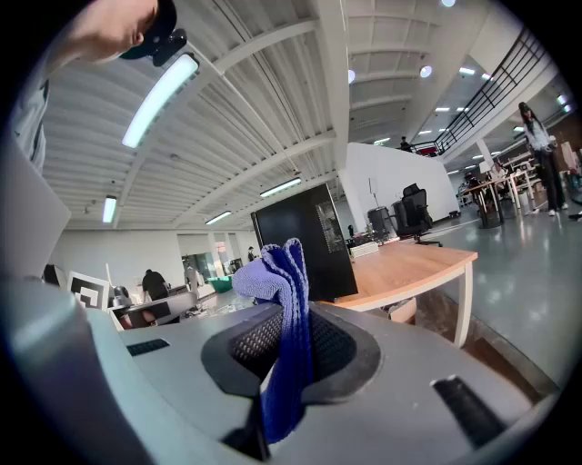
**How far is the cloth @ <280, 272> from me, looking through this camera in centimeters?**
about 10 cm

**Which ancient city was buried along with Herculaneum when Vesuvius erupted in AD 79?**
Pompeii was buried along with Herculaneum in that eruption.

**How far into the scene is the point @ <305, 241>, counting from the camera in centimeters?**
about 56 cm

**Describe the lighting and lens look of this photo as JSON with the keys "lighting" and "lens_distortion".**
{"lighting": "bright indoor ceiling lights", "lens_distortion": "strong fisheye"}

**Pixel <268, 222> or pixel <206, 146>: which one is farther away from the camera?**
pixel <206, 146>

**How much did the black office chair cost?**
The photo doesn't show what the chair cost, so I can't tell.

**Find the real distance, not the image one, between the cloth @ <280, 272> and the point @ <305, 241>. (in centimeters)**
about 46 cm

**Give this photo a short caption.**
Gripper holding a cloth in a large workspace

